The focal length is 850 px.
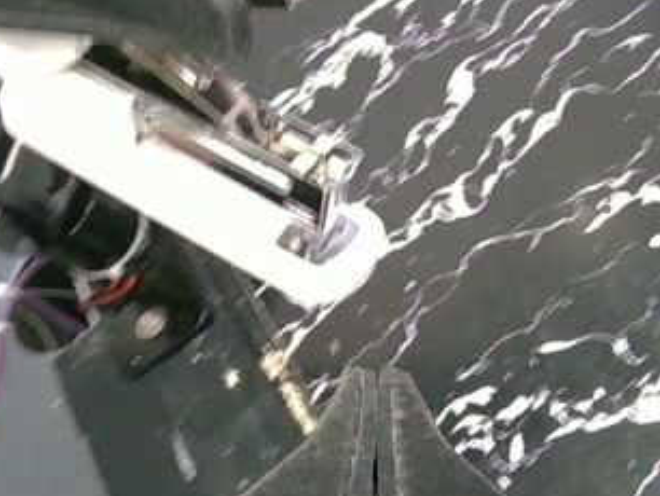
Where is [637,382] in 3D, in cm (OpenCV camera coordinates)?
(14.6, 6.4, 39.0)

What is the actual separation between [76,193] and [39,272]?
0.120 metres

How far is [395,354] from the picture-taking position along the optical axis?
45.4 centimetres

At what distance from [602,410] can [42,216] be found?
31.6 centimetres

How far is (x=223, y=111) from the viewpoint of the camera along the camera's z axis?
19.5 cm

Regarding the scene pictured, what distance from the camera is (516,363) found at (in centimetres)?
42.1

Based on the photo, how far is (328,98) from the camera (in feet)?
1.820

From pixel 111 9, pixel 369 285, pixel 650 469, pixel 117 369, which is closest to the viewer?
pixel 111 9

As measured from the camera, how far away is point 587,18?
489 mm

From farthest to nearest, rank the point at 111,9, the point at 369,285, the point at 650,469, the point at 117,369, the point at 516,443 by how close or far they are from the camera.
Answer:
the point at 117,369
the point at 369,285
the point at 516,443
the point at 650,469
the point at 111,9

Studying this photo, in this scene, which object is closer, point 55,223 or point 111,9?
point 111,9

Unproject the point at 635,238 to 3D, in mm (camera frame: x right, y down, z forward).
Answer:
(155, -5, 420)

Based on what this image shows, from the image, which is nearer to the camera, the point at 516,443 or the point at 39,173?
the point at 516,443

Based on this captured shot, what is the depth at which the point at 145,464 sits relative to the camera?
500mm

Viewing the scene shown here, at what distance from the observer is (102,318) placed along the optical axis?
55.9cm

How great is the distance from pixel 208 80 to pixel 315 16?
1.369 feet

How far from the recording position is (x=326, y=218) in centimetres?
18.8

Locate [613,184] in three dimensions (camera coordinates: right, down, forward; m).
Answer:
(0.150, -0.034, 0.438)

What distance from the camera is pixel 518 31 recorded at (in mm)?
508

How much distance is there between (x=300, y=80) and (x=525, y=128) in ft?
0.546

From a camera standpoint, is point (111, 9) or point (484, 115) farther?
point (484, 115)

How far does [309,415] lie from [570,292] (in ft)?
0.514
